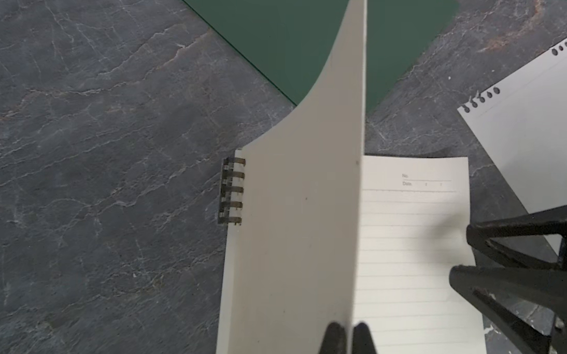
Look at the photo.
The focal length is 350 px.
### The spot at pixel (x=4, y=186): more than 0.49 meters from the lens or not?
nope

### The spot at pixel (x=545, y=191): more than 0.2 meters from the lens or not?
yep

### The spot at pixel (x=380, y=151): more than 0.1 meters from the lens or not?
yep

### The spot at pixel (x=22, y=160): more than 0.65 meters from the lens or not?
nope

### The spot at pixel (x=228, y=263): more than 0.6 meters from the lens or not?
nope

### The spot at pixel (x=214, y=137): more than 0.1 meters from the lens or not?
yep

